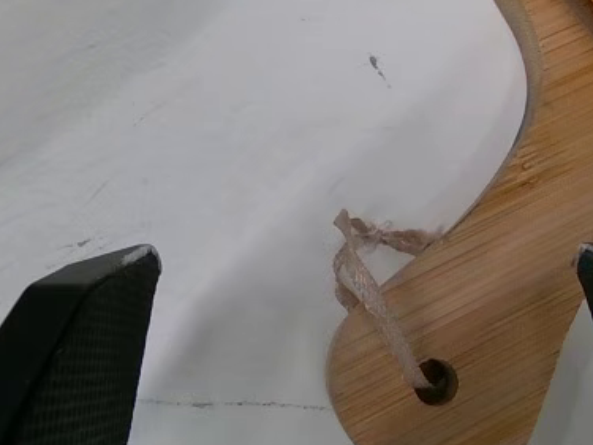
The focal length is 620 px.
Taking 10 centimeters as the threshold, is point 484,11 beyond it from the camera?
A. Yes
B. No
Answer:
A. Yes
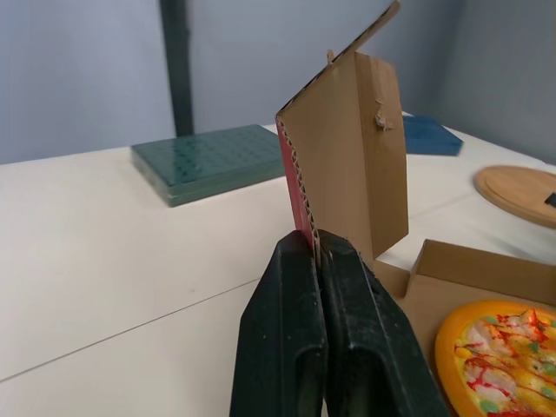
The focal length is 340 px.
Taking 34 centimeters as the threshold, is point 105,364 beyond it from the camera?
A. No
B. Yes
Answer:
A. No
